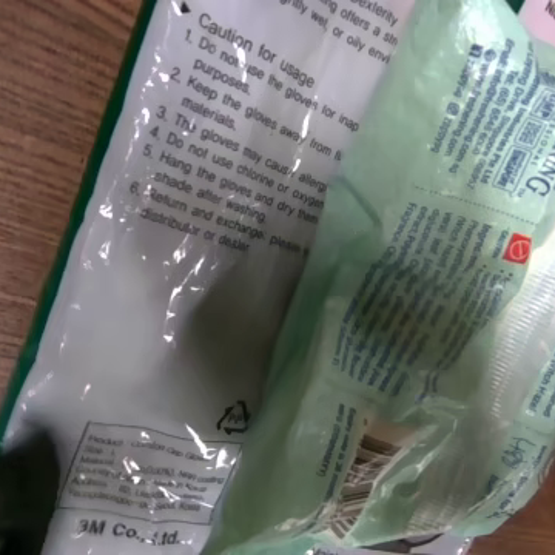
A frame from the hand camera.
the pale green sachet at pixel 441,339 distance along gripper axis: 0.9 centimeters
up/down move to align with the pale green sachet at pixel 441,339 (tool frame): 2.0 centimeters up
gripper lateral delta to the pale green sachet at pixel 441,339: 2.4 centimeters right
